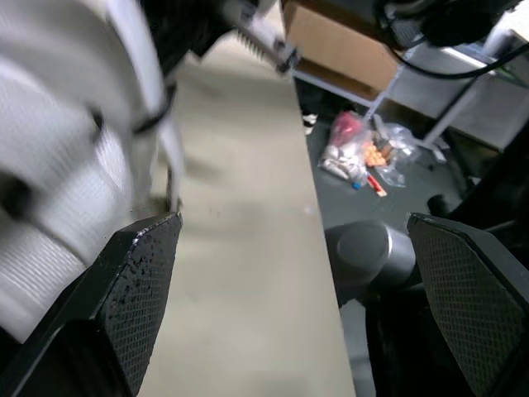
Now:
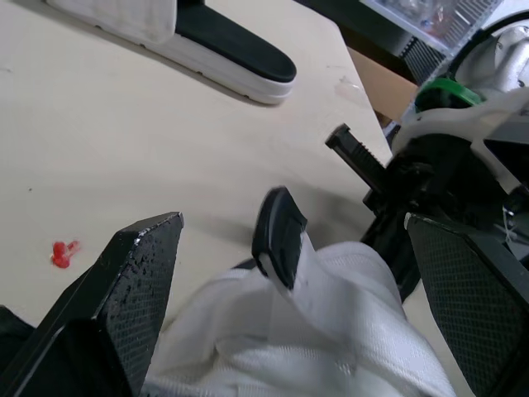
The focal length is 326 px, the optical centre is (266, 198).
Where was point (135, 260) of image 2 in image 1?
on the gripper
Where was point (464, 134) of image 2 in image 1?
out of view
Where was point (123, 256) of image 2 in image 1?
on the gripper
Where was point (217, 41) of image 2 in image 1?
out of view
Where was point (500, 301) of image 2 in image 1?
on the gripper
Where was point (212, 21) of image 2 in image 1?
out of view
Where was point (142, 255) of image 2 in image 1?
on the gripper
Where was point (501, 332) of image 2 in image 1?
on the gripper
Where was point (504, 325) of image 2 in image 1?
on the gripper
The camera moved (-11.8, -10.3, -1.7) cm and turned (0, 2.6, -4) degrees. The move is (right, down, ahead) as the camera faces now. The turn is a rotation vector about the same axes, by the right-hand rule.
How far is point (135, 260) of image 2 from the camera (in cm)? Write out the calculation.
Same point in image 1: it moves with the camera, so can't triangulate
Depth by eye ≈ 7.0 cm
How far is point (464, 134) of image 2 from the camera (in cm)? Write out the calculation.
Same point in image 1: out of view, so can't triangulate
Depth by eye ≈ 15.2 cm
